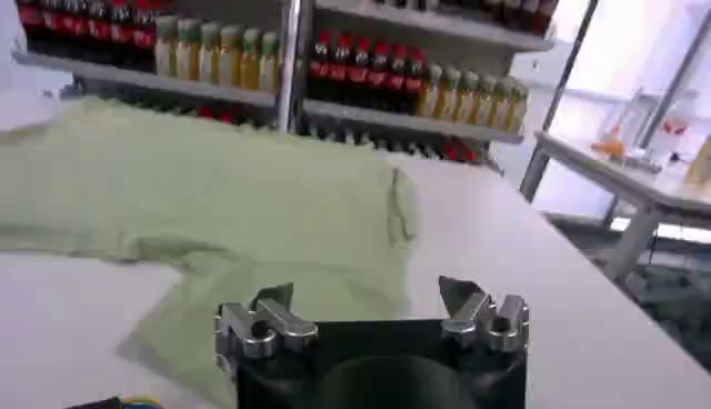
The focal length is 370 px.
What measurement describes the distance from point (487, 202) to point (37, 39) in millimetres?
1602

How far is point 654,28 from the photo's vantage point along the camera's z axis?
1924 mm

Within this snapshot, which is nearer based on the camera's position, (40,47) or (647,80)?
(40,47)

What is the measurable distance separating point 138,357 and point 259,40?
1331 millimetres

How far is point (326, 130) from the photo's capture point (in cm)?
161.3

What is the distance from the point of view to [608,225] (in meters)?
2.427

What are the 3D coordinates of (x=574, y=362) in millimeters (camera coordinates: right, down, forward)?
(176, 123, 298)

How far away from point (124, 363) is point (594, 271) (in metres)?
0.486

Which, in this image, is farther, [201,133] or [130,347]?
[201,133]

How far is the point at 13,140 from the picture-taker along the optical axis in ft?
1.588

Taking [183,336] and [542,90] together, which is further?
[542,90]

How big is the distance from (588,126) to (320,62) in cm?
170.1

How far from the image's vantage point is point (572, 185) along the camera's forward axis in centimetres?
232.5

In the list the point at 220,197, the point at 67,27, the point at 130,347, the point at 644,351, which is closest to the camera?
the point at 130,347

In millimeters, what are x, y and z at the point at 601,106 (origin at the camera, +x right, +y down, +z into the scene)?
(1397, -609, 2104)

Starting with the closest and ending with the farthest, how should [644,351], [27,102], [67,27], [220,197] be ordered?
[644,351], [220,197], [27,102], [67,27]

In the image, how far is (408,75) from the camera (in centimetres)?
138.7

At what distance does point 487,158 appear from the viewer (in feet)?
5.323

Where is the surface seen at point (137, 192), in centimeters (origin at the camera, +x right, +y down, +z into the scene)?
(-25.4, -2.2, 41.7)

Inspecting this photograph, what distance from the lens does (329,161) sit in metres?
0.627

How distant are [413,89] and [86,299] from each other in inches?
51.78

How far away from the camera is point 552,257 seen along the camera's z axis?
460mm

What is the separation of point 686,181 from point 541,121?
3.785 feet
